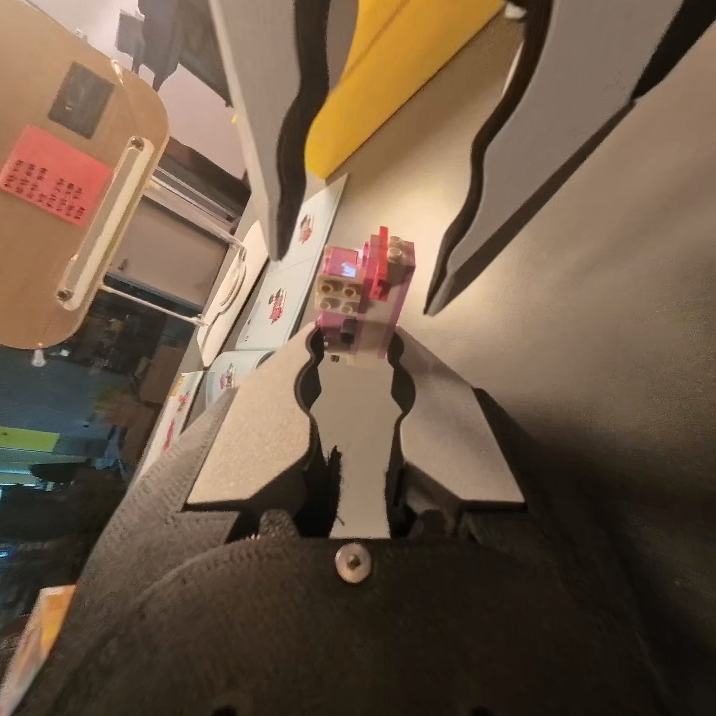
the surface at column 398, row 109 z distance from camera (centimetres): 27.3
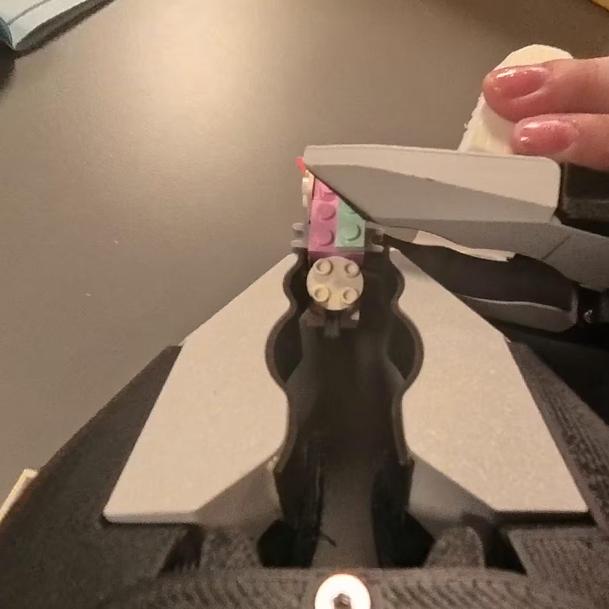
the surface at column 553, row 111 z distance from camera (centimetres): 10.8
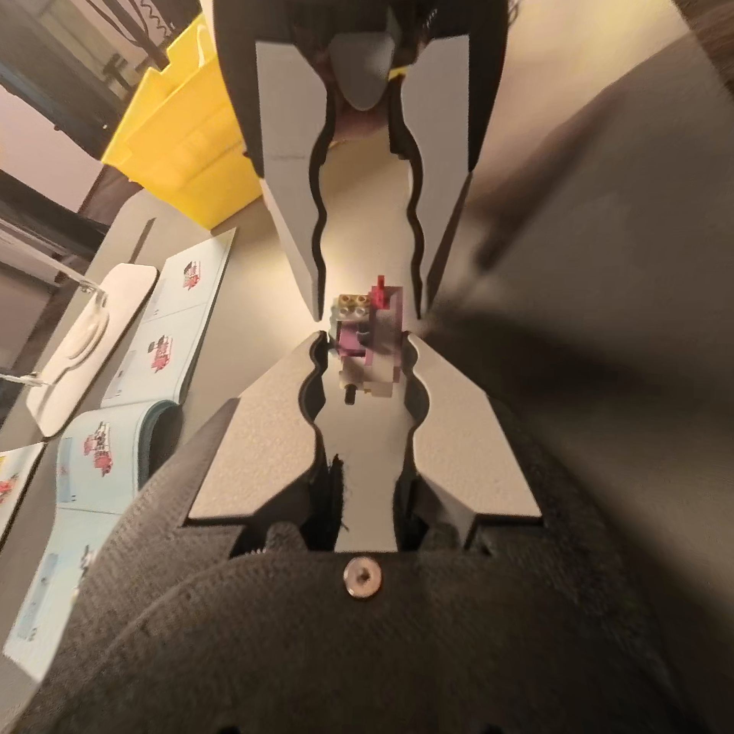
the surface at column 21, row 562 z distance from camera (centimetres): 27.3
